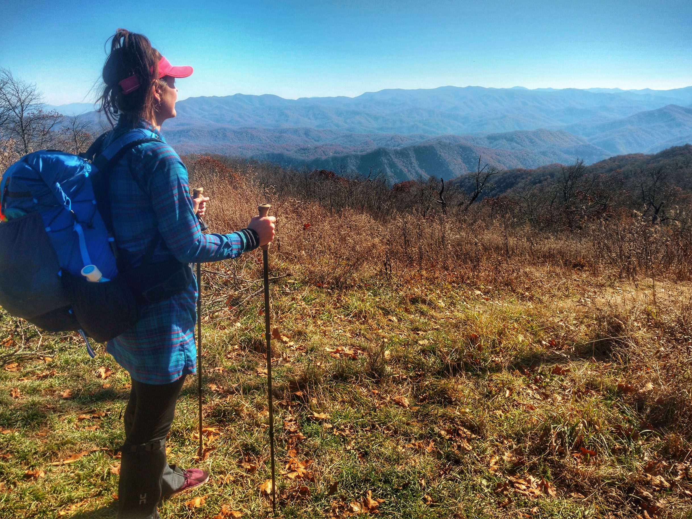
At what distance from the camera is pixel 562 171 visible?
41.1 meters

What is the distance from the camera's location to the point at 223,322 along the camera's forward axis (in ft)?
14.3

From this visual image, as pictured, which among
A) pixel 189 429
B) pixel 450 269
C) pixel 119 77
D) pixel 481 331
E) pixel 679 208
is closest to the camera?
pixel 119 77

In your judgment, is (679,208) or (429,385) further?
(679,208)

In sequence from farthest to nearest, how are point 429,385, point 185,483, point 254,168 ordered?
point 254,168, point 429,385, point 185,483

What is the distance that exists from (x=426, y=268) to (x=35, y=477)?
5330 mm

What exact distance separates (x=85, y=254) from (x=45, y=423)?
7.45 ft

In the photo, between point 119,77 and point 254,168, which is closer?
point 119,77

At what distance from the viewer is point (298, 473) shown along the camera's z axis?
7.89 ft

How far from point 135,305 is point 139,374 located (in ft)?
1.07

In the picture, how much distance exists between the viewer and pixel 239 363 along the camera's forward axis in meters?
3.60

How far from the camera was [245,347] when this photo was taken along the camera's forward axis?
3.90 metres

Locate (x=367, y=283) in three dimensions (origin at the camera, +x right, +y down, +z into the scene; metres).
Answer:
(0.32, 0.36, 5.69)

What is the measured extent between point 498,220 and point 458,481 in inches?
385

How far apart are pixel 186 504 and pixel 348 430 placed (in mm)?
1117

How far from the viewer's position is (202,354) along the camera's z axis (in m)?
3.77

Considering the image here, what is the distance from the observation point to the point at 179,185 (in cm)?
136

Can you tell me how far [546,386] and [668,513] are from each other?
4.14 feet

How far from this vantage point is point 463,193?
28046mm

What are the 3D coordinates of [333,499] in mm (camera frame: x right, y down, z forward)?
(-72, 1403, 2239)

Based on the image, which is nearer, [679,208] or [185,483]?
[185,483]

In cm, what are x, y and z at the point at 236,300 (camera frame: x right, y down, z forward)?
(-138, 52, 485)

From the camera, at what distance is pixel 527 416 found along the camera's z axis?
2852mm
